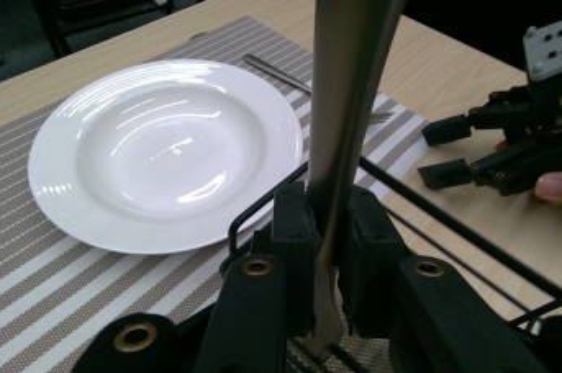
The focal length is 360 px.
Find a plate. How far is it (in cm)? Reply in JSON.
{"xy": [169, 143], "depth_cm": 32.0}
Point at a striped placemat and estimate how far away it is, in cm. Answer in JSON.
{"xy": [38, 288], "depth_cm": 24.4}
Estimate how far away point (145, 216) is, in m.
0.26
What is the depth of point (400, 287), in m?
0.07
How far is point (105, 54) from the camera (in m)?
0.40
